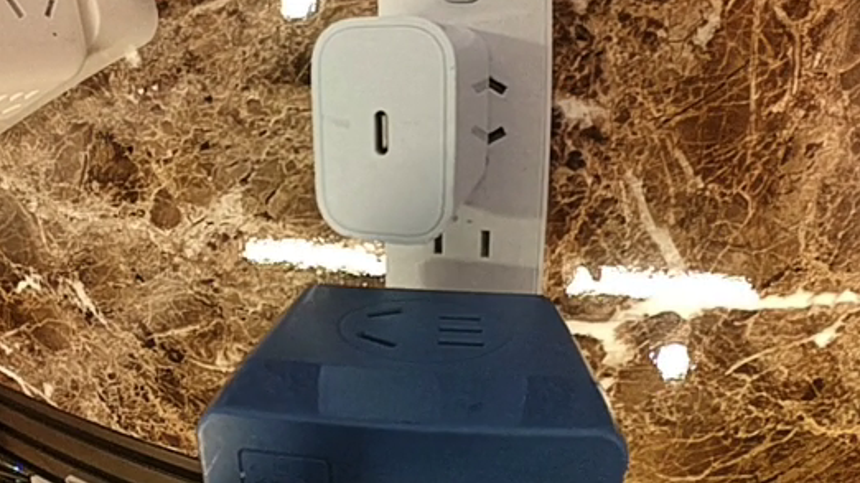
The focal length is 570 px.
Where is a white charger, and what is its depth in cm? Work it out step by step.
Pixel: (402, 79)
Edges: (401, 17), (401, 243)
Apparent span = 243 - 17 = 226 px
True span ~ 4.2 cm
Distance from the camera = focal length * true span / apparent span = 570 * 4.2 / 226 = 10.6 cm
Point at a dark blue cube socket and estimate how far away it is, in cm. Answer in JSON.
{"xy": [415, 450], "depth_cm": 6.9}
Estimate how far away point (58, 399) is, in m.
0.283
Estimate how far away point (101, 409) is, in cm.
27.0
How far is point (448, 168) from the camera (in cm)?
10.0
